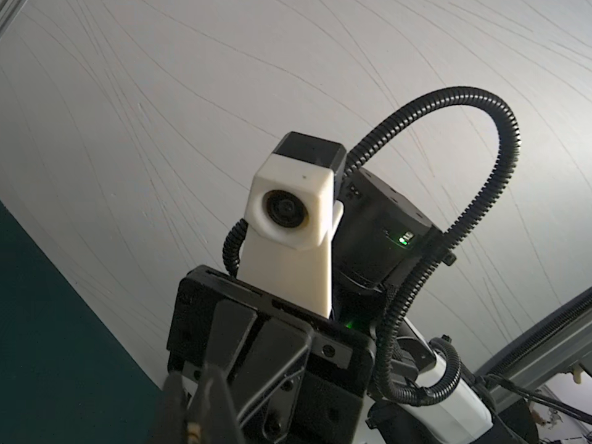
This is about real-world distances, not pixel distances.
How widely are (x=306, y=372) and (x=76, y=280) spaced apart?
693 millimetres

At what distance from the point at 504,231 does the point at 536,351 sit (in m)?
0.168

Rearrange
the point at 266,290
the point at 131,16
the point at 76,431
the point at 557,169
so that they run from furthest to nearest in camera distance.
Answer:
the point at 557,169 > the point at 131,16 > the point at 76,431 > the point at 266,290

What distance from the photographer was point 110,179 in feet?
2.360

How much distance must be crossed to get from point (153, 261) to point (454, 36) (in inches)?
23.65

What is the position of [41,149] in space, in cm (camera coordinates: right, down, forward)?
(-49.4, -12.7, 70.8)

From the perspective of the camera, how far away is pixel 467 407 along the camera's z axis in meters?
0.444

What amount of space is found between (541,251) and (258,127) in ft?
1.477

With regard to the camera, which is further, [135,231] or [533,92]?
[135,231]

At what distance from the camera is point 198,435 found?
0.251 ft

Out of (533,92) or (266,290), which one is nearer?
(266,290)

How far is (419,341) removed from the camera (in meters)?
0.344

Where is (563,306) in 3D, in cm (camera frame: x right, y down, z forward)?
(37.2, 10.7, 75.7)

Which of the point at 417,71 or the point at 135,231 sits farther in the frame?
the point at 135,231

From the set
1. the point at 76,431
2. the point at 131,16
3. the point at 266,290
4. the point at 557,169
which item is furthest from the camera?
the point at 557,169

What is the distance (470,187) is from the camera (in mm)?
723

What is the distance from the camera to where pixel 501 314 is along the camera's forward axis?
76.2 cm

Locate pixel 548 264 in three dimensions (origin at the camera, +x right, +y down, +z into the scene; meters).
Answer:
(0.352, 0.050, 0.745)

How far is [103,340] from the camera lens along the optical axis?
68.9 centimetres

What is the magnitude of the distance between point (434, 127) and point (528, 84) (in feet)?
0.432

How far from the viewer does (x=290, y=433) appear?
0.216m

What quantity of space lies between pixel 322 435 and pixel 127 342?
670 mm

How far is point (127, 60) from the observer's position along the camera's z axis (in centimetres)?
67.7
